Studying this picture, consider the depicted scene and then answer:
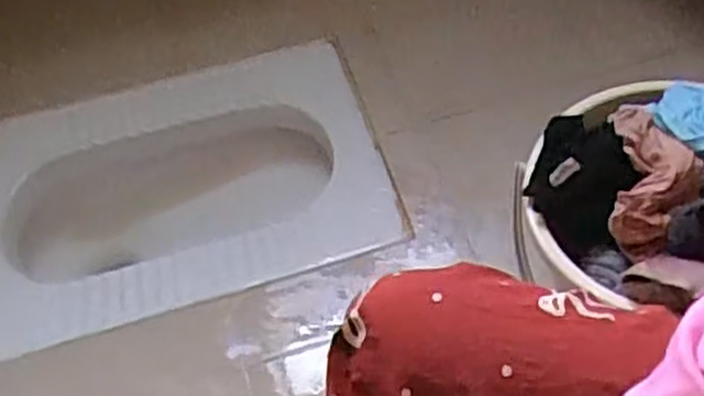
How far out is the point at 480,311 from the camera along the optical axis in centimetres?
42.7

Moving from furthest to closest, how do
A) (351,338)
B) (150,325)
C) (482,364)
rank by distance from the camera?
(150,325) → (351,338) → (482,364)

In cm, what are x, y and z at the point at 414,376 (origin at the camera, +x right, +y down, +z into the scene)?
(3.2, 9.2, 42.5)

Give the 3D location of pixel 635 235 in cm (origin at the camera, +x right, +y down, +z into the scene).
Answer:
(23.8, 3.2, 68.0)

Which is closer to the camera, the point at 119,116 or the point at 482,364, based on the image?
the point at 482,364

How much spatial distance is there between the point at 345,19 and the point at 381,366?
0.914 meters

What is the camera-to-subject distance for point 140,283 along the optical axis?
3.535ft

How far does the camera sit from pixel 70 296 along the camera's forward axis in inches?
41.70

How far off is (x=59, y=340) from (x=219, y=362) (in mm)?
191

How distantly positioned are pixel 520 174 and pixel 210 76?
0.610 meters

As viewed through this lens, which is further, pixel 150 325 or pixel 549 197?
pixel 150 325

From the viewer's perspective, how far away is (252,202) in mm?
1285

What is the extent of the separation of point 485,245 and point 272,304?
267mm

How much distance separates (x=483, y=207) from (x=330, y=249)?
20.6 centimetres

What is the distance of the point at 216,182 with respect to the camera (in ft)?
4.156

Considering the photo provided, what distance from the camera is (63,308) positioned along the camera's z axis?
3.466 ft

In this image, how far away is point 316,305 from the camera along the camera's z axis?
97.5 centimetres

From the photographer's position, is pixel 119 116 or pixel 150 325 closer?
pixel 150 325

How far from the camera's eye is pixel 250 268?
108.4 centimetres

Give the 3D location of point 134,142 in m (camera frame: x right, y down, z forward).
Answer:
(-0.308, -0.079, 1.243)

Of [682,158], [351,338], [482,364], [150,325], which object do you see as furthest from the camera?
[150,325]

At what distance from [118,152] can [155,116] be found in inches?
2.94

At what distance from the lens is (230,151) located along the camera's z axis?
124.2 cm
